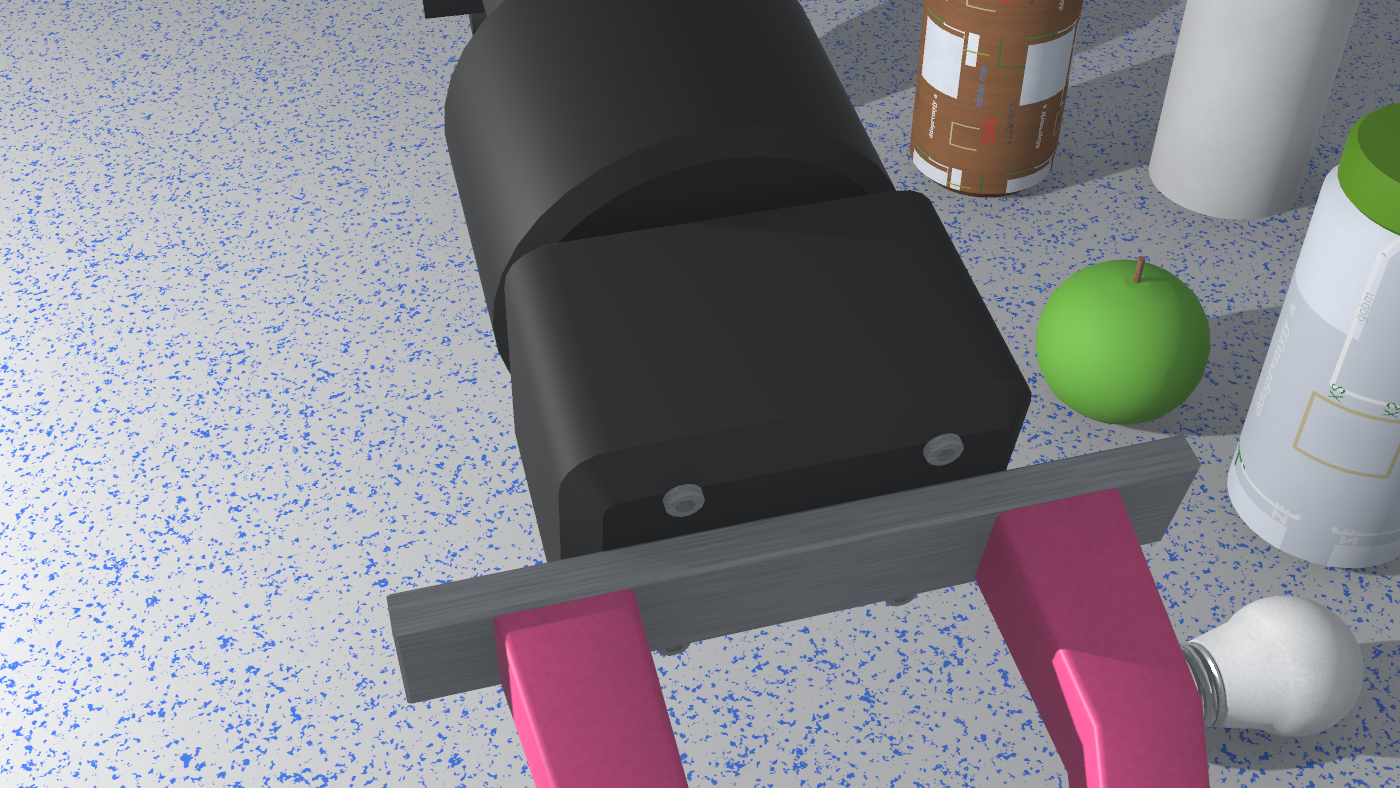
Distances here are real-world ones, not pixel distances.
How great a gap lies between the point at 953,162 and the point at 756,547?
486mm

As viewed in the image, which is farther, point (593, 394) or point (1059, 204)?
point (1059, 204)

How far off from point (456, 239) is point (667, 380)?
471 mm

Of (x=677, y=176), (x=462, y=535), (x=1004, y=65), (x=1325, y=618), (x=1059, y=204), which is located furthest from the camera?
(x=1059, y=204)

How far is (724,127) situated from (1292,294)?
314mm

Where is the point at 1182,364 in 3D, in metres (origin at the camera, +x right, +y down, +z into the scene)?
(0.168, -0.010, 0.514)

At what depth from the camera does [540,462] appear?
0.195 meters

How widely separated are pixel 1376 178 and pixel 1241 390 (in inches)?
6.48

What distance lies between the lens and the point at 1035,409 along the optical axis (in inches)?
21.87

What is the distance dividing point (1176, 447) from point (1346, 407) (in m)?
0.282

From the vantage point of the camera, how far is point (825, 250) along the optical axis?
0.655ft

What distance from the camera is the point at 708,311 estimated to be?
19.1 cm

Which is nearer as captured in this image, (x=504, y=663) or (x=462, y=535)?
(x=504, y=663)

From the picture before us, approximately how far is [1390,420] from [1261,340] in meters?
0.143

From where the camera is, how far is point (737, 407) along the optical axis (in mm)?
182

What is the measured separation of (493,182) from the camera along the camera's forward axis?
0.216 meters

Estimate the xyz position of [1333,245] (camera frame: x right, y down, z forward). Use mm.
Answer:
(184, -43, 428)

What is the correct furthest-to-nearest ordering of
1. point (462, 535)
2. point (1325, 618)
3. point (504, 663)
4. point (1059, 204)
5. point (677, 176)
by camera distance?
point (1059, 204)
point (462, 535)
point (1325, 618)
point (677, 176)
point (504, 663)

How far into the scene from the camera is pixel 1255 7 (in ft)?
1.907

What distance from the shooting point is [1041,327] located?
538mm

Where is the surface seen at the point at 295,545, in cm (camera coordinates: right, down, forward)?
(-13.9, 5.2, 50.9)

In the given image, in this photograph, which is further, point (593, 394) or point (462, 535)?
point (462, 535)

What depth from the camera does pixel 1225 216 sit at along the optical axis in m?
0.644
